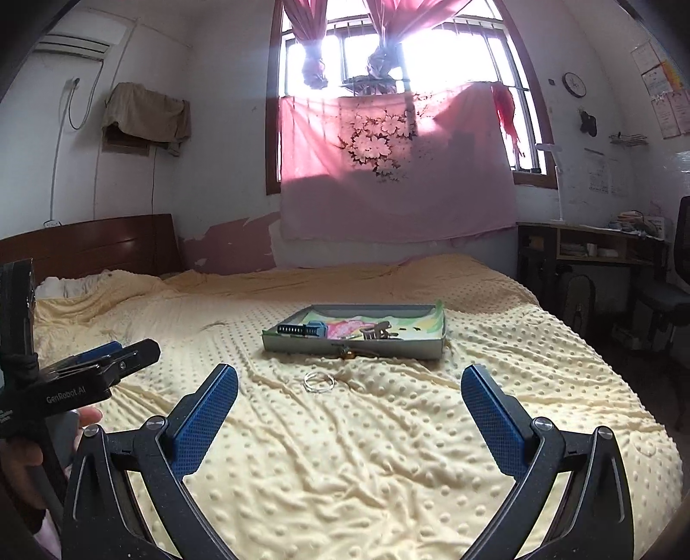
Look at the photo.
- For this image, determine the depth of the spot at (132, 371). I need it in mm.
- approx. 124 millimetres
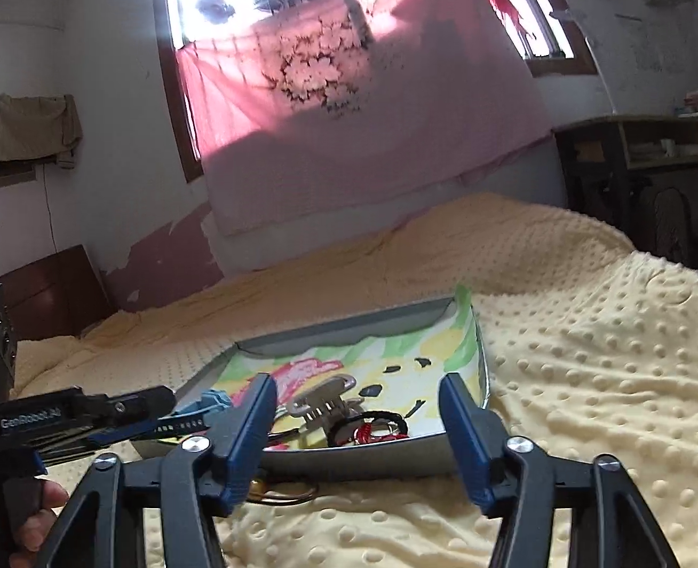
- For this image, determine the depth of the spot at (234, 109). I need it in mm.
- approx. 1141 millimetres
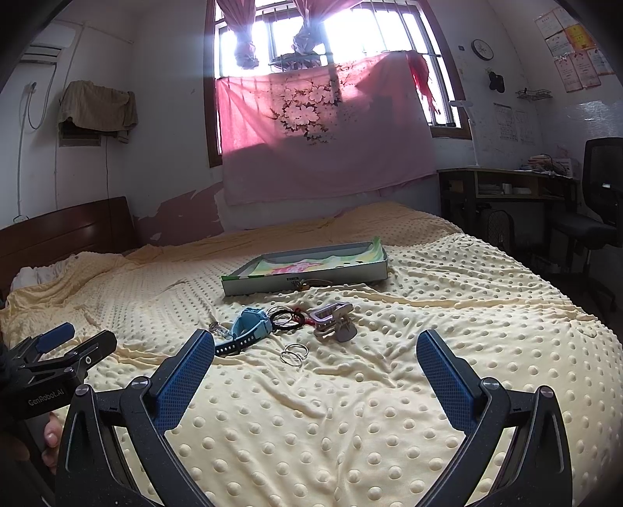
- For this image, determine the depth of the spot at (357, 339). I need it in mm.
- approx. 292 millimetres
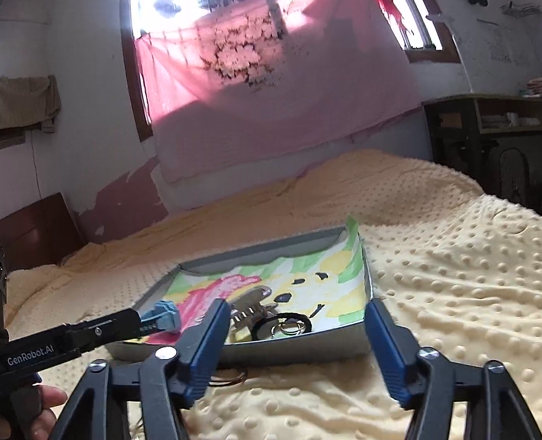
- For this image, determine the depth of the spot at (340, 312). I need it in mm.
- approx. 230 millimetres
